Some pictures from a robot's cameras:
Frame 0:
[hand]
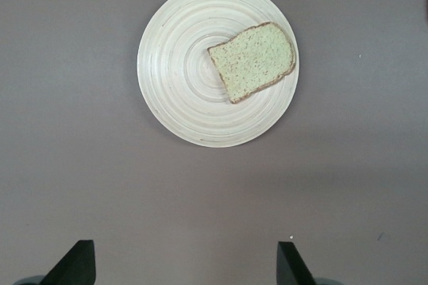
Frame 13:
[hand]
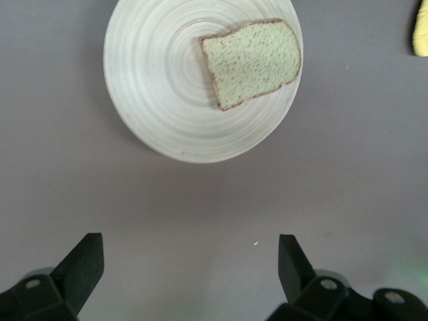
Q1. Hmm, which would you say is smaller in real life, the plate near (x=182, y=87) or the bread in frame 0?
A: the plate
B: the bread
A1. B

